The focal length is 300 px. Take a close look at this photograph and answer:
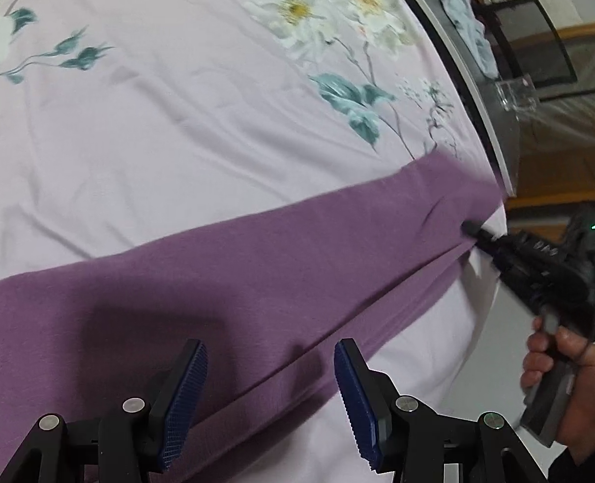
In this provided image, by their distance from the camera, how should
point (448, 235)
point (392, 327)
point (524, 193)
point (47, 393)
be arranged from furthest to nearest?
point (524, 193) → point (448, 235) → point (392, 327) → point (47, 393)

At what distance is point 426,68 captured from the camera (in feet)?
1.338

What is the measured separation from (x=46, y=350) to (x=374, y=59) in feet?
1.521

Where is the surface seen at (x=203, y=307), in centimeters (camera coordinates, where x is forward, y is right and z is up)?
(16.6, -5.4, -3.8)

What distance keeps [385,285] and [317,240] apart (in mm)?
71

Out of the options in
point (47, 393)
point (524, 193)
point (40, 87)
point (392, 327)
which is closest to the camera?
point (47, 393)

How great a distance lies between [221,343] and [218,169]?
0.120m

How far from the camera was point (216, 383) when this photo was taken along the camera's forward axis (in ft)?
0.518

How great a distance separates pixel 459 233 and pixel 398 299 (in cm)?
12.9

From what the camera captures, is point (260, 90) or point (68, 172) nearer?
point (68, 172)

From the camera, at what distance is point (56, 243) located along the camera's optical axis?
138 millimetres

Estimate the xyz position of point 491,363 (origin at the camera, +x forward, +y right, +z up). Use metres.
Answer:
(0.736, 0.601, -0.354)

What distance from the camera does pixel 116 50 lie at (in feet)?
0.553

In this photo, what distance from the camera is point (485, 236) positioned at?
268 mm

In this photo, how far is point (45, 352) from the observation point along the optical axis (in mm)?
113

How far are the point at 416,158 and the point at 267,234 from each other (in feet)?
0.804

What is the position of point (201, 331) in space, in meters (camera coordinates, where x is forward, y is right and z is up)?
(0.162, -0.055, -0.051)

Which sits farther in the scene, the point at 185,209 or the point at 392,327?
the point at 392,327

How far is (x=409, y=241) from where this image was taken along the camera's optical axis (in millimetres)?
272

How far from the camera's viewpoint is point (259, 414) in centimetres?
15.9

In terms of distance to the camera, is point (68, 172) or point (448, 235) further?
point (448, 235)

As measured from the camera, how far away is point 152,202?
7.02 inches

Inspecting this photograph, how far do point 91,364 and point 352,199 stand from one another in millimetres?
223
